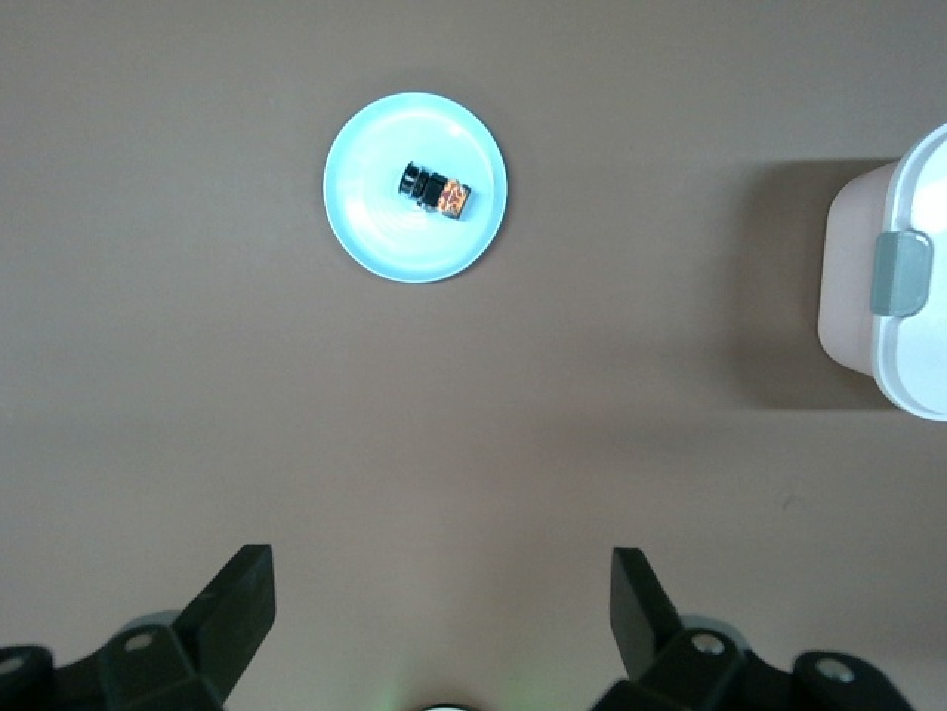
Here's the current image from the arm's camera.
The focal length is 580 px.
How far is the orange switch at (437, 190) from where the picture was taken in inches? No need to be exact. Digits only. 22
Do you know how wide the blue plate at (379, 236) is in inches? No need to be exact. Digits only. 7
Between the box at (897, 288) and the blue plate at (379, 236), which is at greater depth? blue plate
